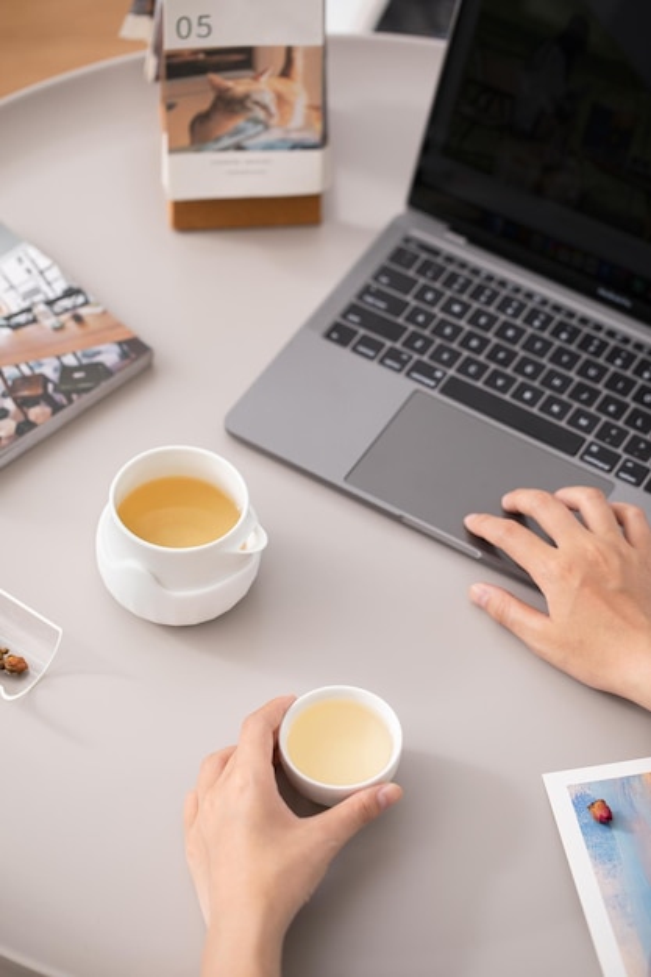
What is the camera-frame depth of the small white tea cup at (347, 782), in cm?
83.4
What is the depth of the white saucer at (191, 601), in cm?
88.4
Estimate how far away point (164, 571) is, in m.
0.878
